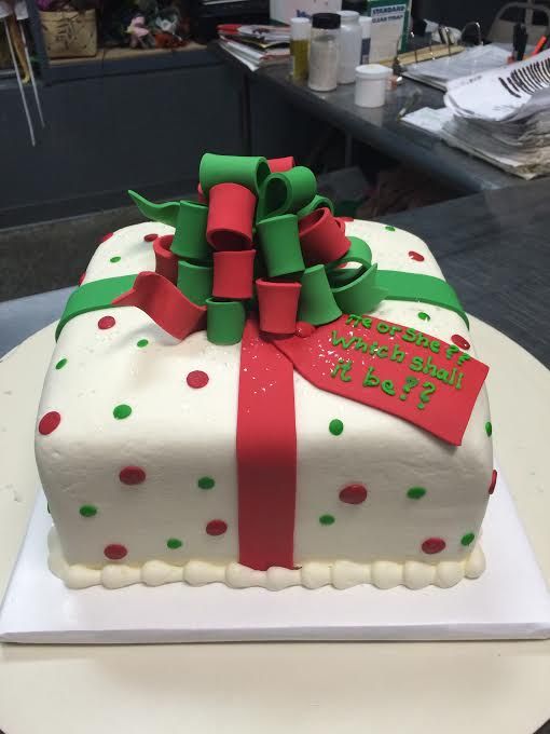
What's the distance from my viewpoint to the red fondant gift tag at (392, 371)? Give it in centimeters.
53.4 cm
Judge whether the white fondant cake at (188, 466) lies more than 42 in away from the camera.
no
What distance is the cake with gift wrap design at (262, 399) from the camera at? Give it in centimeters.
52.1 cm
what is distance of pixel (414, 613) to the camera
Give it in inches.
21.6 in
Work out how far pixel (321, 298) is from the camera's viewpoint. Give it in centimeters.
55.1 cm
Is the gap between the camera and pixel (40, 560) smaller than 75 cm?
yes
